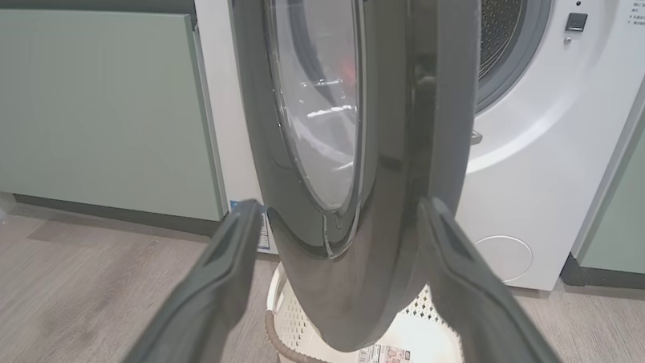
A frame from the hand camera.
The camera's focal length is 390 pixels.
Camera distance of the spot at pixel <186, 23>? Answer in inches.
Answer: 24 in.
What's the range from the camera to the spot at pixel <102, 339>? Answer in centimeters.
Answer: 69 cm.
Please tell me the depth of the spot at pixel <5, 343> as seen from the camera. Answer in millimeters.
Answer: 686 mm.
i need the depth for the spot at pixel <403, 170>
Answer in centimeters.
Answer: 13 cm.
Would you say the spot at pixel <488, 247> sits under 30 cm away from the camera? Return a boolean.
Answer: False
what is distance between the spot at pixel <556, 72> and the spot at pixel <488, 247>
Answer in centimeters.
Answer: 31 cm.
